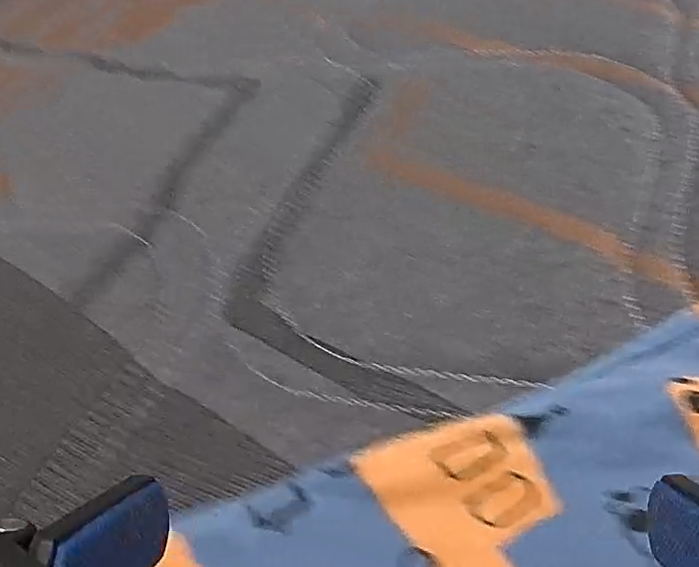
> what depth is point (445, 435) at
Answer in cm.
20.4 centimeters
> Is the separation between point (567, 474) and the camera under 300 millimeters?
Yep
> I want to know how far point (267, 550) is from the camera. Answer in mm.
194 millimeters
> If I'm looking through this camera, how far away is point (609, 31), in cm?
43.4 centimeters
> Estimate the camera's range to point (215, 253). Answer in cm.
33.9 centimeters
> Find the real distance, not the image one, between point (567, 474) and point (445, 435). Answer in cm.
3.6 centimeters
